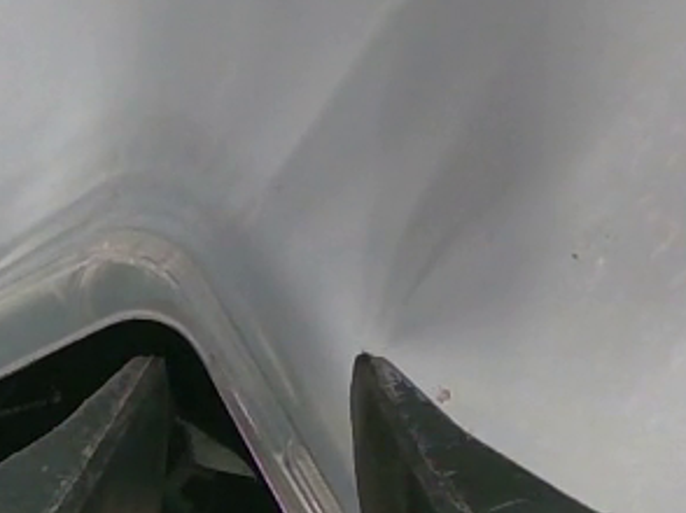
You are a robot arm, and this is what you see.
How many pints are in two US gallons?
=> There are 16 US pints in two US gallons.
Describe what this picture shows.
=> Two dark, pointed gripper fingers reach in from the bottom of the view, near a shiny rounded rim around a black area and a smooth, pale grey surface with soft shadows.
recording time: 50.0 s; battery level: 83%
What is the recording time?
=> The recording time is 50.0 s.
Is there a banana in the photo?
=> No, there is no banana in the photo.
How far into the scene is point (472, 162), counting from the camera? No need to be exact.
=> Roughly 0.15 metres.
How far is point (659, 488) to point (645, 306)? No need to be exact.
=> Roughly 0.03 metres.
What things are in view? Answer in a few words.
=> Two dark gripper fingers, a pale grey surface, a shiny rounded rim around a black area.
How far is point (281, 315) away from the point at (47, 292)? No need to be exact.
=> Roughly 0.05 metres.
